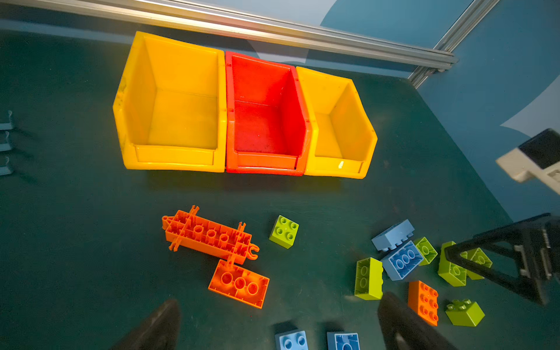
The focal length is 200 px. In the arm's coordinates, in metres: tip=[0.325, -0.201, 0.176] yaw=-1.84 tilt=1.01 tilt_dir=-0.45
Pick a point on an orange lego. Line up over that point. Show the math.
Orange lego: pixel (193, 232)
Where the gripper would land: (235, 305)
Gap right in the picture ≈ -0.057 m
Gap up in the picture ≈ 0.067 m
Picture right, in the arm's axes = (cos(yaw), sin(yaw)) = (cos(-1.84), sin(-1.84)) = (-0.266, -0.964)
Picture up, in the arm's axes = (-sin(yaw), cos(yaw)) = (0.964, -0.266)
Move = gap right × picture right + gap up × picture up = -0.057 × (-0.266, -0.964) + 0.067 × (0.964, -0.266) = (0.080, 0.037) m
Target = tip + move = (0.325, -0.201) + (0.080, 0.037) = (0.405, -0.164) m
Distance to move = √(0.080² + 0.037²) = 0.088 m
Lined up before moving (within 0.02 m)? 0.088 ≥ 0.02, so no
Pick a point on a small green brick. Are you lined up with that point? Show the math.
Small green brick: pixel (284, 231)
Where the gripper would land: (235, 305)
Gap right in the picture ≈ 0.056 m
Gap up in the picture ≈ 0.082 m
Picture right, in the arm's axes = (cos(yaw), sin(yaw)) = (cos(-1.84), sin(-1.84)) = (-0.266, -0.964)
Picture up, in the arm's axes = (-sin(yaw), cos(yaw)) = (0.964, -0.266)
Move = gap right × picture right + gap up × picture up = 0.056 × (-0.266, -0.964) + 0.082 × (0.964, -0.266) = (0.064, -0.076) m
Target = tip + move = (0.325, -0.201) + (0.064, -0.076) = (0.389, -0.277) m
Distance to move = √(0.064² + (-0.076)²) = 0.099 m
Lined up (within 0.02 m)? 0.099 ≥ 0.02, so no
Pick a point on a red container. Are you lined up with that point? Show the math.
Red container: pixel (269, 127)
Where the gripper would land: (235, 305)
Gap right in the picture ≈ 0.035 m
Gap up in the picture ≈ 0.270 m
Picture right, in the arm's axes = (cos(yaw), sin(yaw)) = (cos(-1.84), sin(-1.84)) = (-0.266, -0.964)
Picture up, in the arm's axes = (-sin(yaw), cos(yaw)) = (0.964, -0.266)
Move = gap right × picture right + gap up × picture up = 0.035 × (-0.266, -0.964) + 0.270 × (0.964, -0.266) = (0.251, -0.106) m
Target = tip + move = (0.325, -0.201) + (0.251, -0.106) = (0.576, -0.307) m
Distance to move = √(0.251² + (-0.106)²) = 0.272 m
Lined up (within 0.02 m)? 0.272 ≥ 0.02, so no
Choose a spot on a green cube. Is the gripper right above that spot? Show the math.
Green cube: pixel (465, 314)
Where the gripper would land: (235, 305)
Gap right in the picture ≈ 0.329 m
Gap up in the picture ≈ -0.012 m
Picture right, in the arm's axes = (cos(yaw), sin(yaw)) = (cos(-1.84), sin(-1.84)) = (-0.266, -0.964)
Picture up, in the arm's axes = (-sin(yaw), cos(yaw)) = (0.964, -0.266)
Move = gap right × picture right + gap up × picture up = 0.329 × (-0.266, -0.964) + (-0.012) × (0.964, -0.266) = (-0.099, -0.314) m
Target = tip + move = (0.325, -0.201) + (-0.099, -0.314) = (0.226, -0.515) m
Distance to move = √((-0.099)² + (-0.314)²) = 0.329 m
Lined up (within 0.02 m)? 0.329 ≥ 0.02, so no
